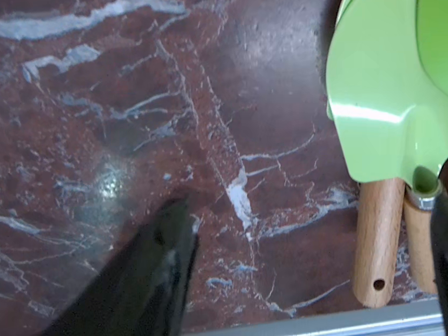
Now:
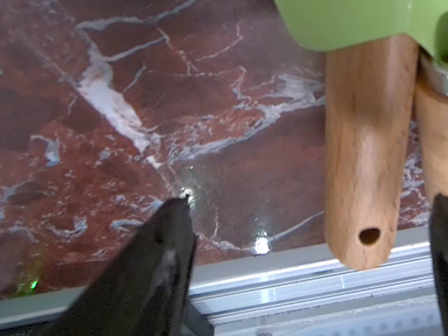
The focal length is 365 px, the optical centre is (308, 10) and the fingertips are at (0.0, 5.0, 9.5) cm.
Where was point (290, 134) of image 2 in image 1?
[331, 224]
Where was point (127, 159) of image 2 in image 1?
[234, 234]
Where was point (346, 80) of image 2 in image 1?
[371, 196]
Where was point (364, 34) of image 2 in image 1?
[380, 176]
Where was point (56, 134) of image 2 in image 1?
[202, 214]
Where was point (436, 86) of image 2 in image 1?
[413, 202]
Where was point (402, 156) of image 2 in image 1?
[396, 237]
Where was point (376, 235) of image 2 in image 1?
[382, 284]
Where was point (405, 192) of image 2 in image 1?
[398, 272]
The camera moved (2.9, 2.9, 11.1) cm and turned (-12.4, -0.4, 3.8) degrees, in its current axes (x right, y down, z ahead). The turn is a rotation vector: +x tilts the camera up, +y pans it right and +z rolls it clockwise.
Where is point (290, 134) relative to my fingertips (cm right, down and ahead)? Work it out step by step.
Same point in image 1: (331, 224)
Lens distortion: small
Without the rotation = (331, 224) rotated by (12.4, 0.4, -3.8) degrees = (342, 127)
Disparity in x = 342 - 290 = 52 px
Pixels from centre = 342 - 308 = 34 px
Depth = (focal length * move right - pixels from centre * move ahead) / disparity = (365 * 2.9 - 34 * 11.1) / 52 = (1058.5 - 377.4) / 52 = 681.1 / 52 = 13.1 cm
Right of the camera ~ -0.6 cm
Down from the camera ~ 4.2 cm
From the fingertips = (right, down, depth) - fingertips = (-0.6, 4.2, 13.1) - (0.0, 5.0, 9.5) = (-0.6, -0.8, 3.6) cm
Between the fingers? no
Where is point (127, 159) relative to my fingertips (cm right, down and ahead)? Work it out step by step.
Same point in image 1: (234, 234)
Lens distortion: small
Without the rotation = (234, 234) rotated by (12.4, 0.4, -3.8) degrees = (255, 140)
Disparity in x = 255 - 127 = 128 px
Pixels from centre = 255 - 308 = -53 px
Depth = (focal length * move right - pixels from centre * move ahead) / disparity = (365 * 2.9 - (-53) * 11.1) / 128 = (1058.5 - (-588.3)) / 128 = 1646.8 / 128 = 12.9 cm
Right of the camera ~ -6.4 cm
Down from the camera ~ 5.0 cm
From the fingertips = (right, down, depth) - fingertips = (-6.4, 5.0, 12.9) - (0.0, 5.0, 9.5) = (-6.4, 0.0, 3.4) cm
Between the fingers? no
